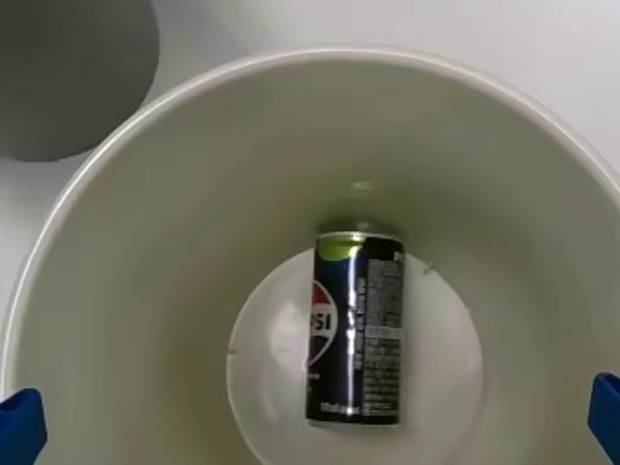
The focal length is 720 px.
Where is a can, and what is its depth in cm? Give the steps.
Pixel: (358, 327)
Edge pixels: (310, 322), (402, 325)
Size in the image = sqrt((402 - 310)^2 + (325 - 322)^2) = 92 px
Real size ≈ 4.9 cm
Distance = focal length * real size / size in the image = 720 * 4.9 / 92 = 38.3 cm
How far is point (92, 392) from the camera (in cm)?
25.3
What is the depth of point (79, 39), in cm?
35.0
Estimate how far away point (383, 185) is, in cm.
33.2
